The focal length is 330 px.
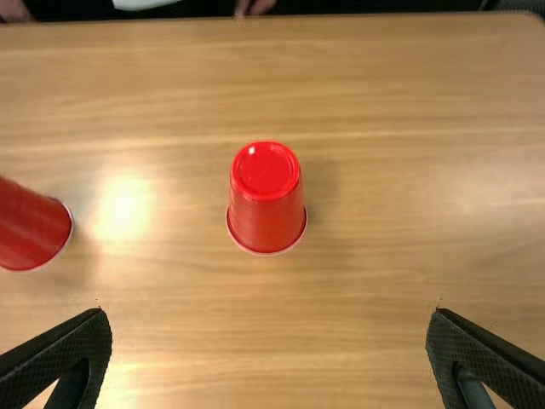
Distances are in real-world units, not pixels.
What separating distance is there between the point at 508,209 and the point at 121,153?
0.493 meters

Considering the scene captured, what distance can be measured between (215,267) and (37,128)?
0.323 meters

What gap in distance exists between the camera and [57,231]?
373 mm

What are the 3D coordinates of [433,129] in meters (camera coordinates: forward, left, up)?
(0.445, -0.225, 0.104)

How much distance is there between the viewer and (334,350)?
0.337 m

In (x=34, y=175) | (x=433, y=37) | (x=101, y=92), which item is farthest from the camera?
(x=433, y=37)

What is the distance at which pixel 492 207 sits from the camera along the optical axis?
1.309 ft

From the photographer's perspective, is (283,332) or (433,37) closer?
(283,332)

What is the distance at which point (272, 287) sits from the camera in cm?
36.3

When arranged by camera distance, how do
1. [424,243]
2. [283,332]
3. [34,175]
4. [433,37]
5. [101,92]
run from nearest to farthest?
1. [283,332]
2. [424,243]
3. [34,175]
4. [101,92]
5. [433,37]

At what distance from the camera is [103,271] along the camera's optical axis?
37.2 centimetres

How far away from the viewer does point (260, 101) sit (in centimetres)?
46.5

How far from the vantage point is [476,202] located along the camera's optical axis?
15.82 inches

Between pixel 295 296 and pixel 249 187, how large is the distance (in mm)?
142

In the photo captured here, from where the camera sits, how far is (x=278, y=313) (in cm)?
35.3

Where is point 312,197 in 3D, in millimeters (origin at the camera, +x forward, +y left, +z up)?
(406, -55, 11)

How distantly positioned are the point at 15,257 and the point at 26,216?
0.176 ft

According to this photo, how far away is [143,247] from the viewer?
383 mm

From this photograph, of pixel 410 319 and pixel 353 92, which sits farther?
pixel 353 92

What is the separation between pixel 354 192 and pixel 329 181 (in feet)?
0.107

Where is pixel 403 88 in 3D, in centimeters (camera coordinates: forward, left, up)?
(47.4, -19.6, 17.0)

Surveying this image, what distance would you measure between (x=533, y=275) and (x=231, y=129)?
15.75 inches

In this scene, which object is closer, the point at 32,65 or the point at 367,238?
the point at 367,238
